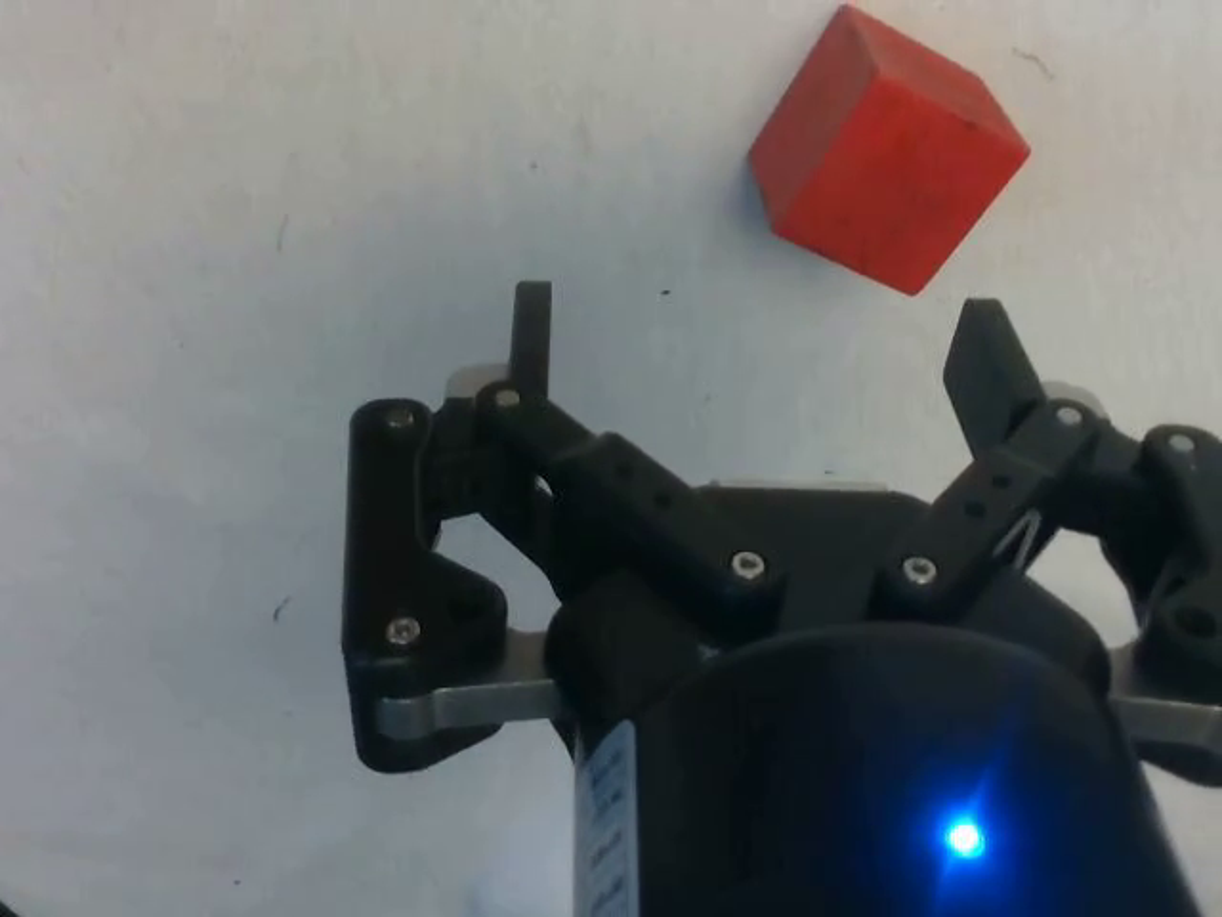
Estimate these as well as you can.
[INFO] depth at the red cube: 29.5 centimetres
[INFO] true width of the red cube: 6.6 centimetres
